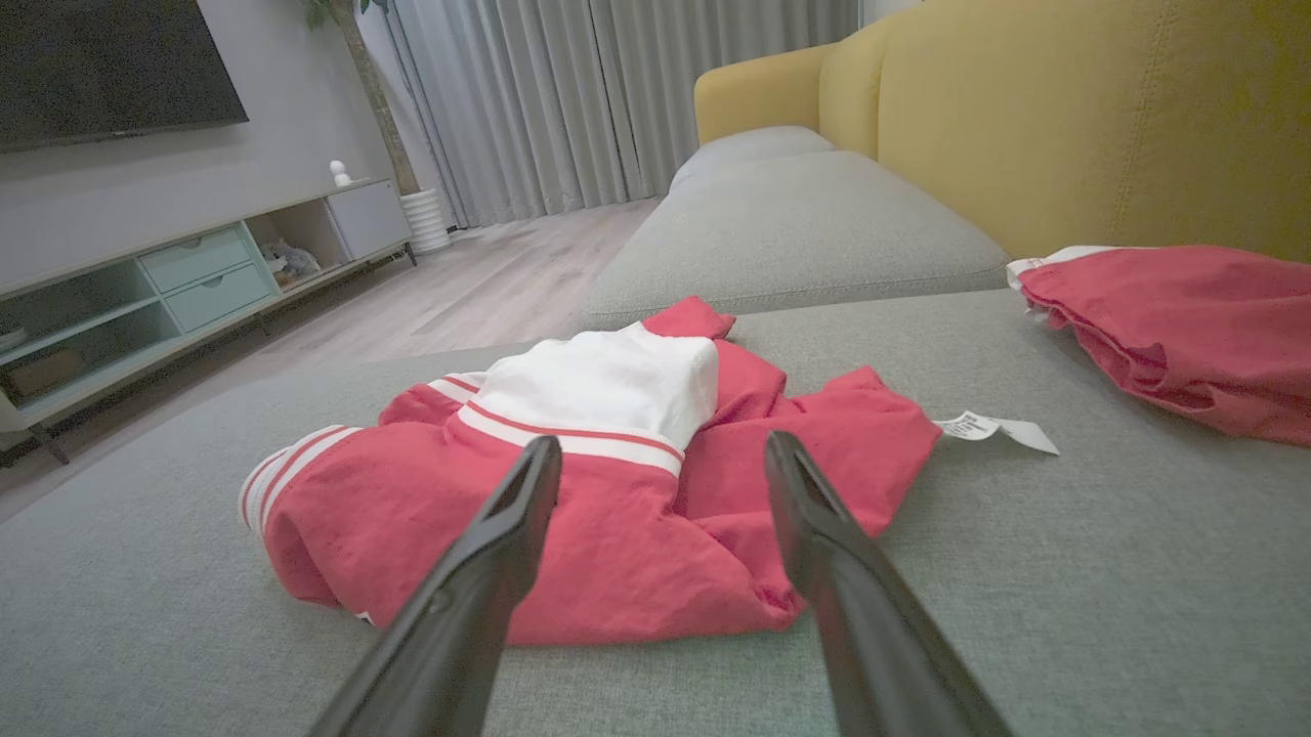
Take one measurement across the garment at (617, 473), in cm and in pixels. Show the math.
True size ≈ 30.6 cm
Opposite edges: (242, 506), (931, 446)
Size in pixels = √((931 − 242)² + (506 − 446)²) = 692 px
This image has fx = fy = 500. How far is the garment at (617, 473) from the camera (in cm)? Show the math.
Distance = focal length × true size / size in pixels = 500 × 30.6 / 692 = 22.1 cm
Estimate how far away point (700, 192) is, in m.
1.08
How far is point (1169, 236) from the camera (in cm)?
44.6
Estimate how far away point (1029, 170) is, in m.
0.58
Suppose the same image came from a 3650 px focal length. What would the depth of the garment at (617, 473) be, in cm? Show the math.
Distance = focal length × true size / size in pixels = 3650 × 30.6 / 692 = 161.4 cm
